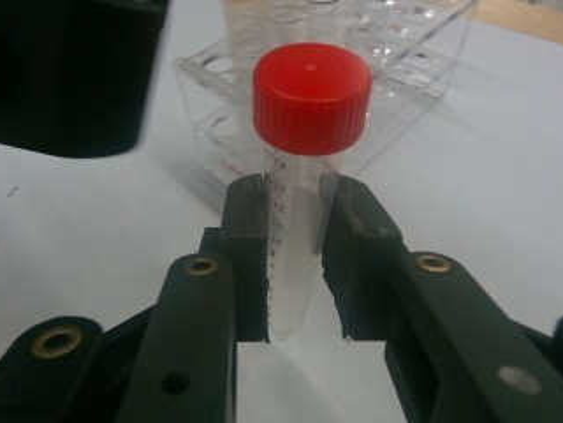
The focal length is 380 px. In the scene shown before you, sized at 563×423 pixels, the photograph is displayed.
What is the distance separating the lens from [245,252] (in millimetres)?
71

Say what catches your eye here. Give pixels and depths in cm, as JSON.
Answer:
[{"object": "red cap", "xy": [308, 97], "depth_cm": 5.3}]

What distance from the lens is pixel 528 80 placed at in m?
0.278

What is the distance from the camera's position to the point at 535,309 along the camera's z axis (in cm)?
17.6

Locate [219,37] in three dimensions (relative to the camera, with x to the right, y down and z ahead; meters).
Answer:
(-0.056, -0.155, 0.340)

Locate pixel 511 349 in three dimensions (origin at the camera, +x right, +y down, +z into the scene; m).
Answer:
(0.031, 0.019, 0.053)

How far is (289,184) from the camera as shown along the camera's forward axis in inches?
2.70

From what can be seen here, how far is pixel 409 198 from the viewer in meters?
0.217

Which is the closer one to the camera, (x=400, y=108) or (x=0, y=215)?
(x=0, y=215)

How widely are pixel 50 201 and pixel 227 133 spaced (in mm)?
123

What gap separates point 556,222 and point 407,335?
18.0 centimetres

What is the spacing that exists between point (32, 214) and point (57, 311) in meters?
0.072

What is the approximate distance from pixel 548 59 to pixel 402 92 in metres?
0.123

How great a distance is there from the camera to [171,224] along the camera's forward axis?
214 millimetres

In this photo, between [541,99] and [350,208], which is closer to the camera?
[350,208]

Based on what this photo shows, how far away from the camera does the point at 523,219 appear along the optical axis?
205mm

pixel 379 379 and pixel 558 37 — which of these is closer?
pixel 379 379

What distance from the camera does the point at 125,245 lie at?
20.6 centimetres
